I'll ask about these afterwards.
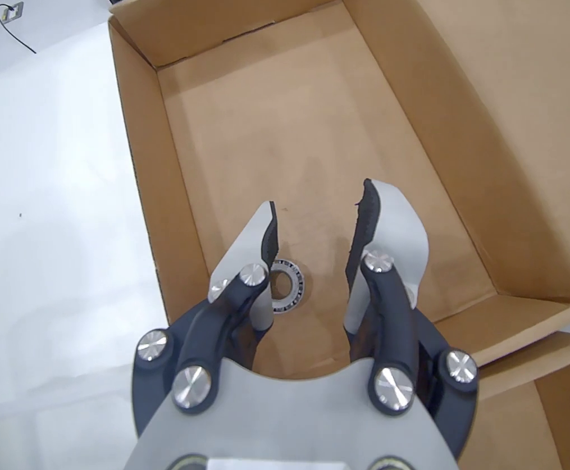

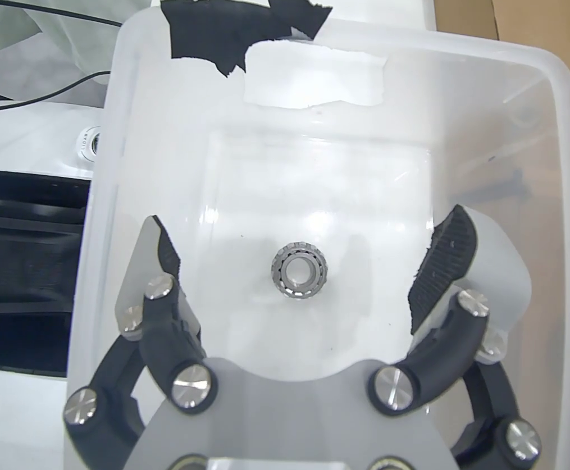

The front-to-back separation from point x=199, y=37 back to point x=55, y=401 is twelve inches.
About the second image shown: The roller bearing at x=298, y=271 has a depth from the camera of seven inches.
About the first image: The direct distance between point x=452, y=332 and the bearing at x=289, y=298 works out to four inches.
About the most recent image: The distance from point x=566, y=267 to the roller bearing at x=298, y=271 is five inches.
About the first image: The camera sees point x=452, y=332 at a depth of six inches.
